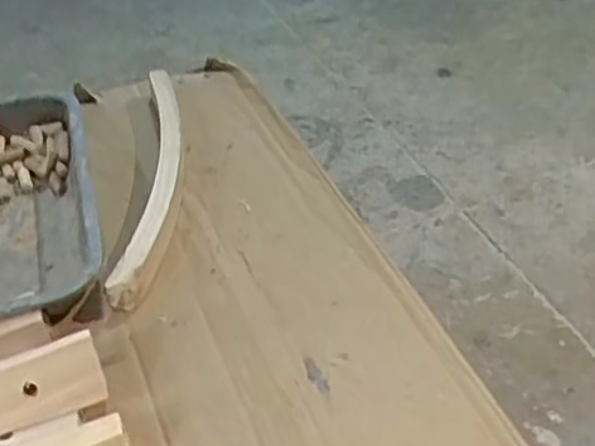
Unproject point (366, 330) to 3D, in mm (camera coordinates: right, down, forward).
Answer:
(51, 79, 553)

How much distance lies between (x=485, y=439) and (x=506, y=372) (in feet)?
3.436

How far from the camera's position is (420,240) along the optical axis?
177.8 centimetres

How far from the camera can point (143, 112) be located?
780mm

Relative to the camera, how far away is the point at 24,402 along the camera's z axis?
48.9 cm

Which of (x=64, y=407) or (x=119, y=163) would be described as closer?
(x=64, y=407)

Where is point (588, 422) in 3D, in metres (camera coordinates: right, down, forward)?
(0.534, 0.367, 1.374)

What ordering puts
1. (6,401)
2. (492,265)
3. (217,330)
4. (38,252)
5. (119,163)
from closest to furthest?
(6,401) < (217,330) < (38,252) < (119,163) < (492,265)

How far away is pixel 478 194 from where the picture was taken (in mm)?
1864

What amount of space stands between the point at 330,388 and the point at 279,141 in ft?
0.977

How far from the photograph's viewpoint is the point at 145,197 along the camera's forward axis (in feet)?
2.225

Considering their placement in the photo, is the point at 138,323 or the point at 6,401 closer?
the point at 6,401

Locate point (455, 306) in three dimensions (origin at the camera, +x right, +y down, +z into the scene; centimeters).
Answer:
(33.8, 17.9, 159.9)

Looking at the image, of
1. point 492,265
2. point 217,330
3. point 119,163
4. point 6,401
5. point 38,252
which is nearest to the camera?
point 6,401

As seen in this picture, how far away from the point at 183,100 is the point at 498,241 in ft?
3.817

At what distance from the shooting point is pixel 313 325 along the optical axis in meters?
0.561

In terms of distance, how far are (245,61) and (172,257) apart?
217.0 centimetres

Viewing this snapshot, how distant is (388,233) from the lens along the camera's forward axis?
70.38 inches

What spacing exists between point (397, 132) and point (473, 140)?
0.724 feet

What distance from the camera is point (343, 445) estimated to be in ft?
1.603

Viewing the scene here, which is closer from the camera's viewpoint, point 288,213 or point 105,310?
point 105,310

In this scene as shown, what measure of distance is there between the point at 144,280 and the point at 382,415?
8.56 inches

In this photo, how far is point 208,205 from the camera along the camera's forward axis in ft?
2.205
